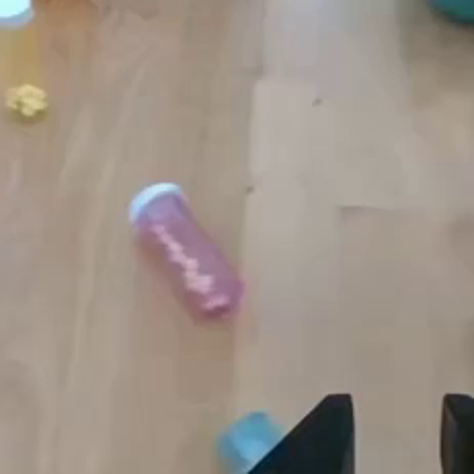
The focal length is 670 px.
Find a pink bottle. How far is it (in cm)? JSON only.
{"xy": [185, 251], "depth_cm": 30.2}
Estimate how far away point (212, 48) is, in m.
0.407
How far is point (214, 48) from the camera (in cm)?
40.8
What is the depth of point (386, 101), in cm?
40.1
